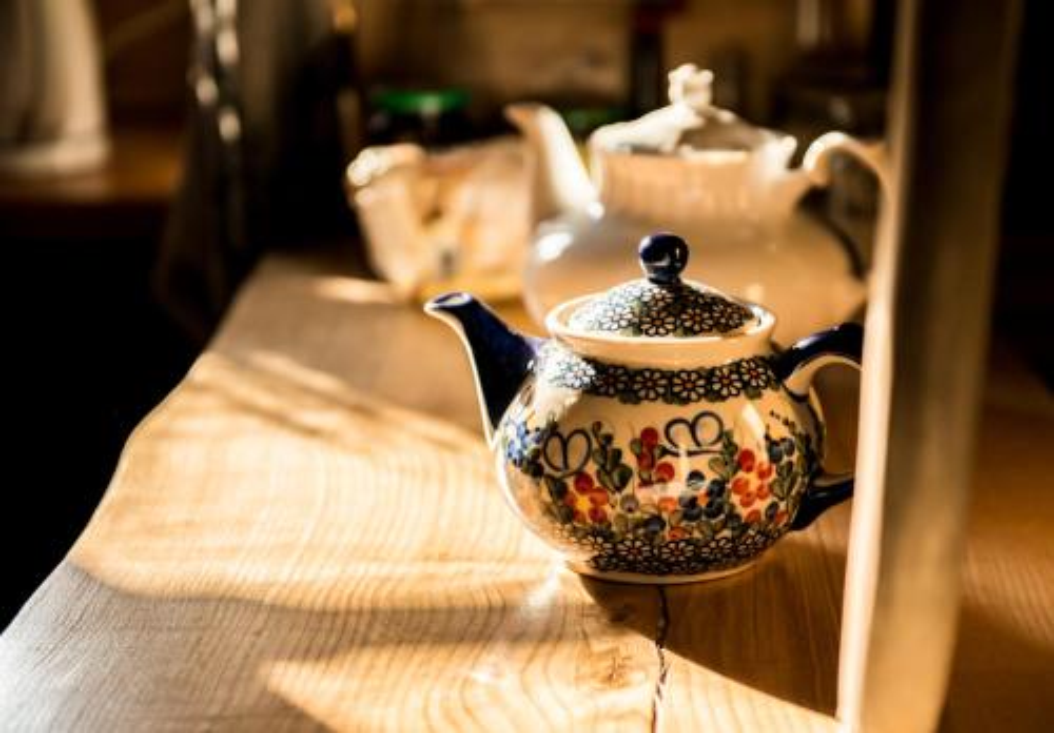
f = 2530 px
From the lens, the white teapot @ (692, 201) is about 145 centimetres away.
Seen from the camera, the decorative teapot @ (654, 424) lies at a depth of 113 centimetres.
Subtracting the depth of the point at (643, 460) from that of the point at (667, 215) gives 33 centimetres.
Measured in 3D, the distance from the white teapot @ (692, 201) to the decorative teapot @ (654, 424) is 35 centimetres.
Measured from the camera, the point at (945, 432) is 94 centimetres away.
